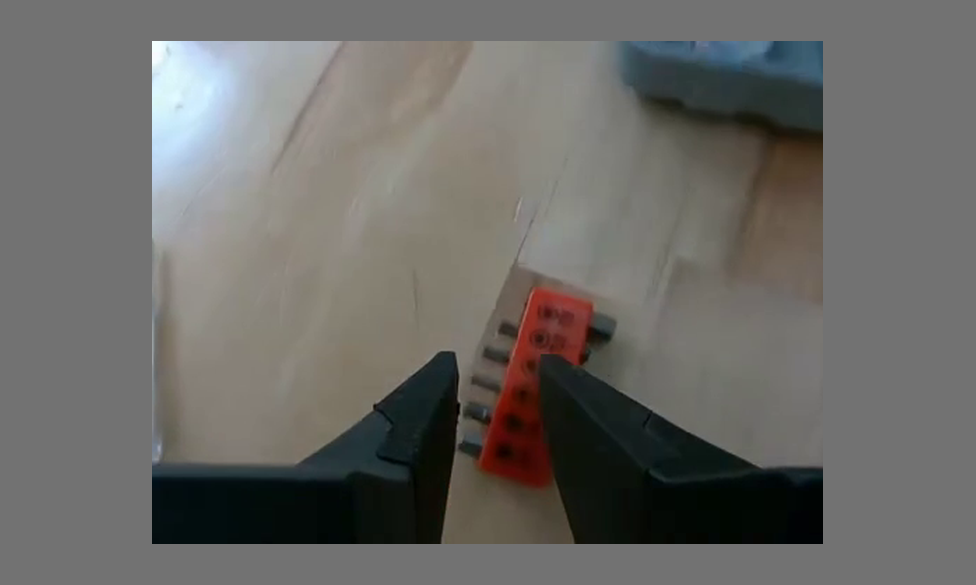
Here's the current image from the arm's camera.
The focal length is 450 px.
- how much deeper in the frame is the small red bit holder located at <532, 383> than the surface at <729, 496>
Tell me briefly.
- Around 2.6 in deeper.
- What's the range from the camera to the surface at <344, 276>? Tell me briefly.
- Depth: 5.4 in.
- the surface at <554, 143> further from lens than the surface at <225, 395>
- Yes
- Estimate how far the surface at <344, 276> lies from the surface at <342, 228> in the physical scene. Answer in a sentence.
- My estimate is 0.6 in.
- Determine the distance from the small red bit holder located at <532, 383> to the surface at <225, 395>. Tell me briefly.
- Just about 3.5 in.
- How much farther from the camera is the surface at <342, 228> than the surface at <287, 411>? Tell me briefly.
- Estimated 0.8 in.
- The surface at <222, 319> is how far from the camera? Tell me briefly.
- Estimated at 5.2 in.
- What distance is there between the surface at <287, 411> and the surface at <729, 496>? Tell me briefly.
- Close to 4.4 in.
